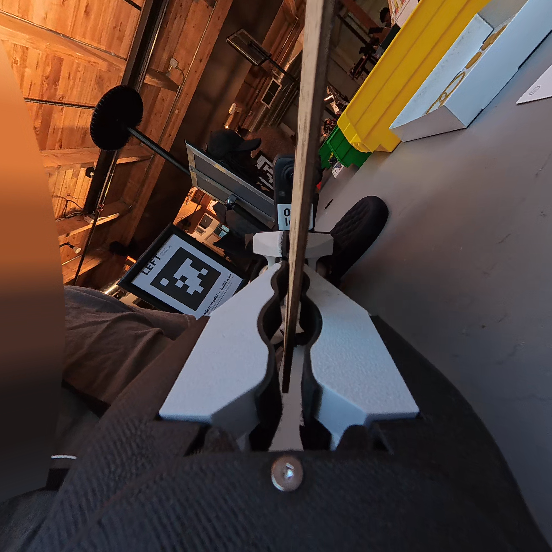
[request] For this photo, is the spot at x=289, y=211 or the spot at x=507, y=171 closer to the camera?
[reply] the spot at x=507, y=171
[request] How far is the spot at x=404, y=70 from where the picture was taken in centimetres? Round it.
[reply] about 40 cm
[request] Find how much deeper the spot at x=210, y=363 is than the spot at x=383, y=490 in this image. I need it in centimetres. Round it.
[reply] about 3 cm
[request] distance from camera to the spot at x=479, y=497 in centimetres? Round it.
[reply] about 5 cm
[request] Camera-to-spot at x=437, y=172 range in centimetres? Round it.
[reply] about 26 cm
